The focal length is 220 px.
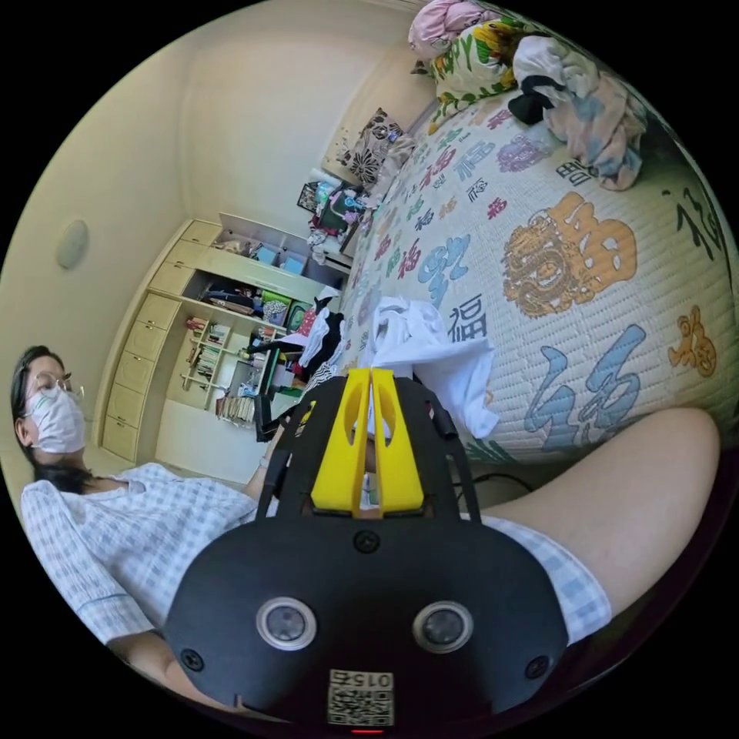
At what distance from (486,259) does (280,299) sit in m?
2.991

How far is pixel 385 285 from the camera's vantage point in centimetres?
68.5

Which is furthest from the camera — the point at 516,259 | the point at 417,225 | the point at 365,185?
the point at 365,185

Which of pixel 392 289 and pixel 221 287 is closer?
pixel 392 289

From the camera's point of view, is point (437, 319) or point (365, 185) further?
point (365, 185)

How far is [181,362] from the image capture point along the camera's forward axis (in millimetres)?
2502

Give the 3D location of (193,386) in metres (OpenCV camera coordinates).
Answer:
(-2.475, 0.154, 2.530)

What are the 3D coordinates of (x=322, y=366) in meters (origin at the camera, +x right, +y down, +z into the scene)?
(-0.207, -0.043, 1.003)

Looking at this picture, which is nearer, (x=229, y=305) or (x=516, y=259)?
(x=516, y=259)

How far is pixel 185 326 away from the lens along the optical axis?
8.267 feet

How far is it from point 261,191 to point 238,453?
3.532 meters

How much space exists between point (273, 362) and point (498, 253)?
2.813m

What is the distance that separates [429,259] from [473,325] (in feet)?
0.831

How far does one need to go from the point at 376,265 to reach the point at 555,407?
84.9cm

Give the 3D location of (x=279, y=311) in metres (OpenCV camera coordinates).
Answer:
(-1.197, -0.884, 2.762)

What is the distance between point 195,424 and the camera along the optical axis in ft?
8.013

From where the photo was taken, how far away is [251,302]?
260.8 centimetres

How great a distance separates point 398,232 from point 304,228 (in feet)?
8.464

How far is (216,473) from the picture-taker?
2.432 metres

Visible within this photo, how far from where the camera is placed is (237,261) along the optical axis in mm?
2546

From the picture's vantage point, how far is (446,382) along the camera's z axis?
32.3cm

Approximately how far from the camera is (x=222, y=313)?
2467mm

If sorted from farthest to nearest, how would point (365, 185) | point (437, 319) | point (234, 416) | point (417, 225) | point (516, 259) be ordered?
point (234, 416), point (365, 185), point (417, 225), point (437, 319), point (516, 259)
